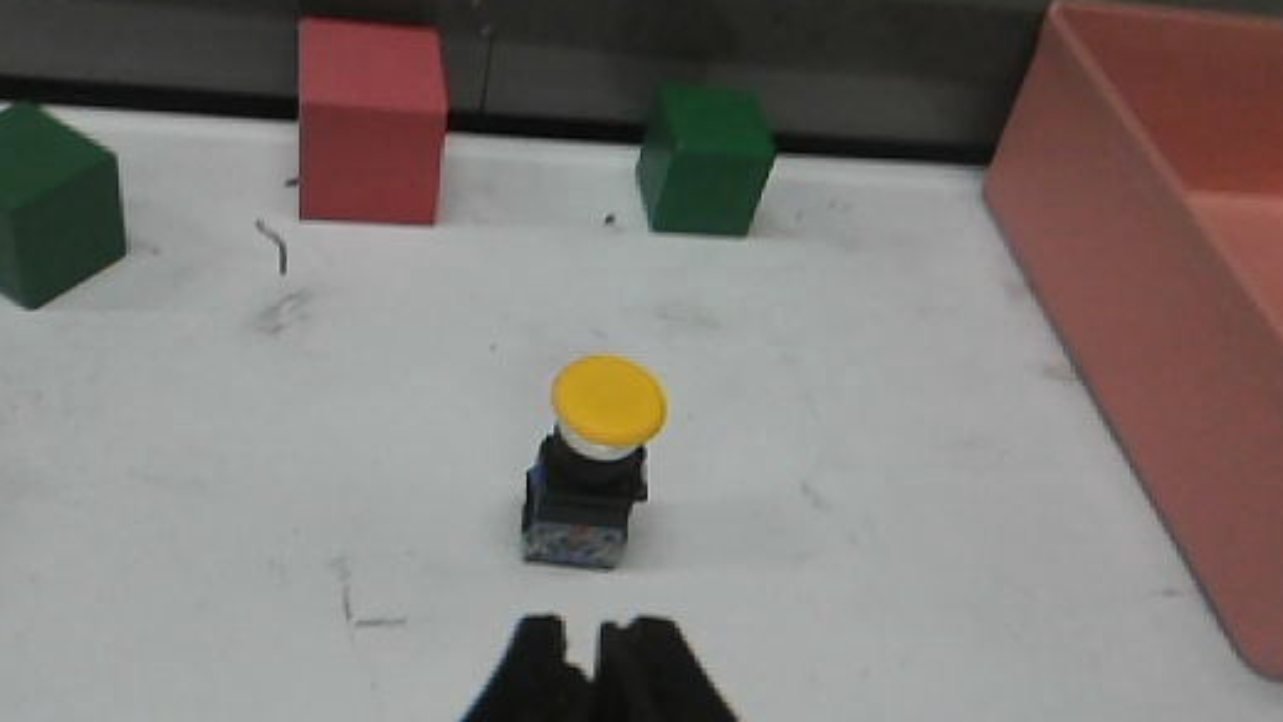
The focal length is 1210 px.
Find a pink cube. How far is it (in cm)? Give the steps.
Location: (374, 95)
Opposite edges: (373, 25), (373, 221)
Apparent size = 221 - 25 = 196 px
Physical size ~ 8.3 cm
Distance from the camera = focal length * physical size / apparent size = 1210 * 8.3 / 196 = 51.2 cm
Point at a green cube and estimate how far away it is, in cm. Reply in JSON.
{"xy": [23, 189], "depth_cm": 43.9}
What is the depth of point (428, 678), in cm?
39.2
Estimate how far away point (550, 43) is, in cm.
56.5
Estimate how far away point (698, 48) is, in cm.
57.7
